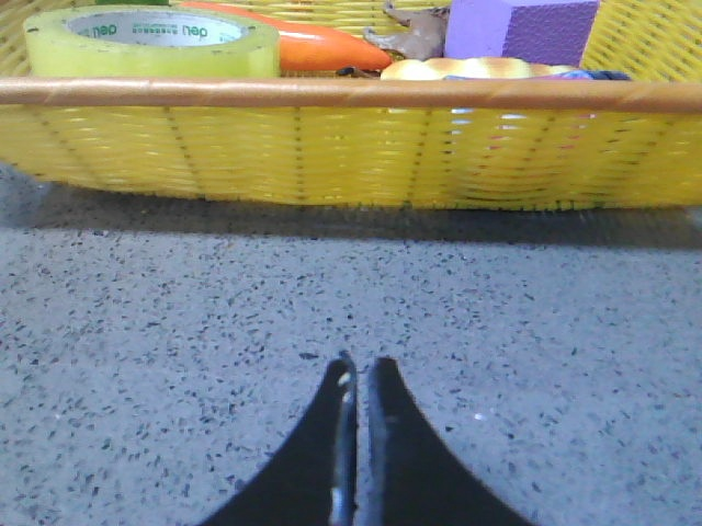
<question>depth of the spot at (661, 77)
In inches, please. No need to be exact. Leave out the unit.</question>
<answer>12</answer>
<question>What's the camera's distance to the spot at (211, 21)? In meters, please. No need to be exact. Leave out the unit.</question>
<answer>0.28</answer>
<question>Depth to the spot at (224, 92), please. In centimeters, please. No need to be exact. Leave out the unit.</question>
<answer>18</answer>
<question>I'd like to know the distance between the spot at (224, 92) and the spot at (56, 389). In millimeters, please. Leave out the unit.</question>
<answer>106</answer>
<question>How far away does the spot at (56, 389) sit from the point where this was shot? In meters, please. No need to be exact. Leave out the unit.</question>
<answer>0.16</answer>
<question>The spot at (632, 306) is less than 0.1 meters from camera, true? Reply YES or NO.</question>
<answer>NO</answer>
